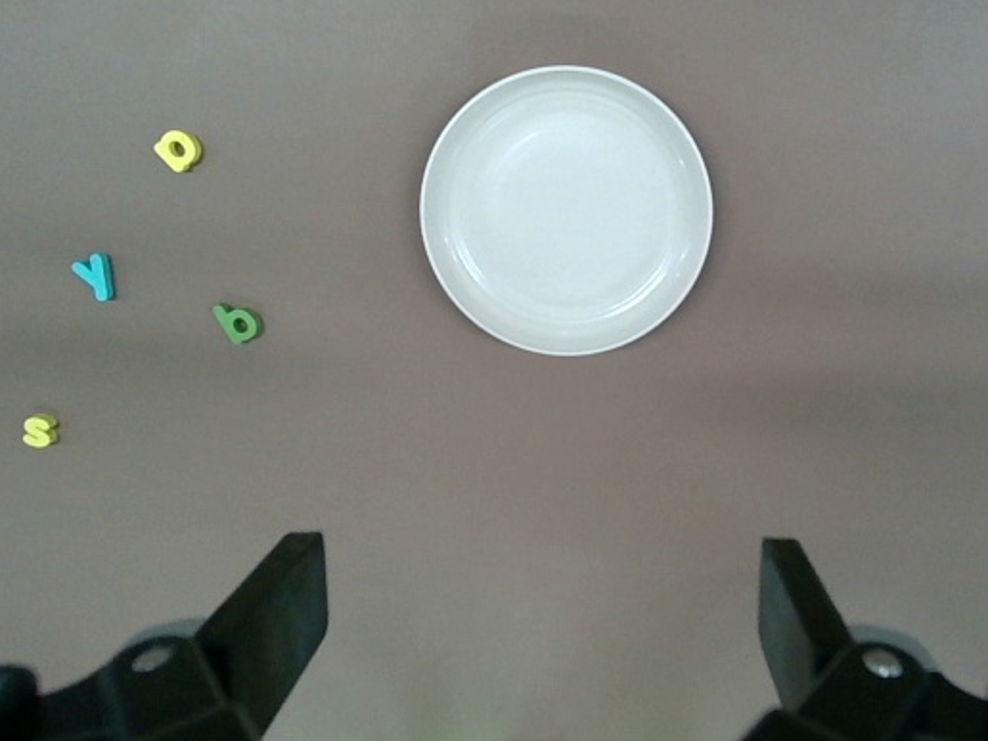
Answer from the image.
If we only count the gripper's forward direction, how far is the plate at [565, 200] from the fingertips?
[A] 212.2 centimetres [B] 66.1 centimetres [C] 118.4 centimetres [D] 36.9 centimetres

D

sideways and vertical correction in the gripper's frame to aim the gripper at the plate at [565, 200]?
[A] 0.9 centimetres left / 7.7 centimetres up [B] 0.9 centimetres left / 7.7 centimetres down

A

